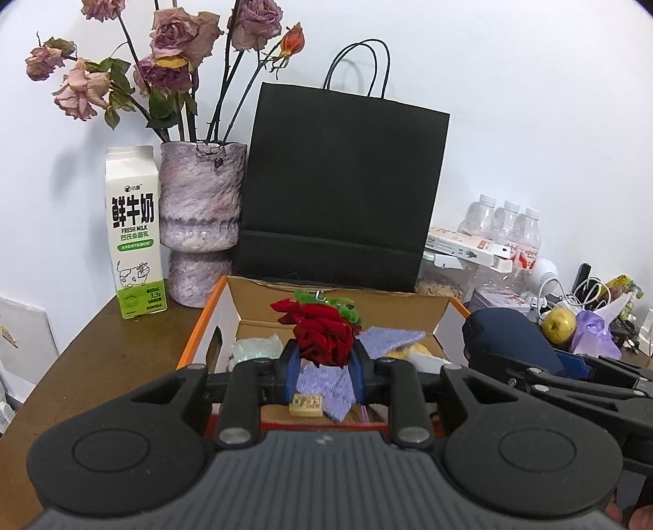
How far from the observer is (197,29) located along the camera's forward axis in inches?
8.30

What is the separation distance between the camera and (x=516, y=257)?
504 mm

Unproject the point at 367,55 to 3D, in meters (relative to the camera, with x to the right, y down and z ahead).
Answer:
(0.069, -0.353, 0.401)

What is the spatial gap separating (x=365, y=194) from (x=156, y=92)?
31.1 centimetres

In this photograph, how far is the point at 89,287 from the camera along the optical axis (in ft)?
1.68

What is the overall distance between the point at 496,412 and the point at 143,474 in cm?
8.0

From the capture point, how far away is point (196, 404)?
78 millimetres

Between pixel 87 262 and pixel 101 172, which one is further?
pixel 87 262

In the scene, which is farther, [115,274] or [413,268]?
[413,268]

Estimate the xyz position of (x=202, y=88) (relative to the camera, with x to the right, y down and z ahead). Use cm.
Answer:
(-19.9, -29.9, 40.1)

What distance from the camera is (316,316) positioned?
13.9 cm

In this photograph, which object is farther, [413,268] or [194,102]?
[413,268]

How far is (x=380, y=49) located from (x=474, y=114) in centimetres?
20.1

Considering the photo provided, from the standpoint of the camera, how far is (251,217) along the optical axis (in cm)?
38.5

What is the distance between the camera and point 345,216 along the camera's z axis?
1.281 feet

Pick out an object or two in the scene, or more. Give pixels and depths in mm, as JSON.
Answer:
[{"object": "white-and-green milk carton", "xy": [135, 228], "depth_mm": 331}, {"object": "lilac knitted cloth", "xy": [391, 338], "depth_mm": 308}, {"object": "small beige block", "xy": [306, 405], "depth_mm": 271}]

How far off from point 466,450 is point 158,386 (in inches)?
3.36

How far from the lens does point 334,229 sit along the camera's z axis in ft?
1.30
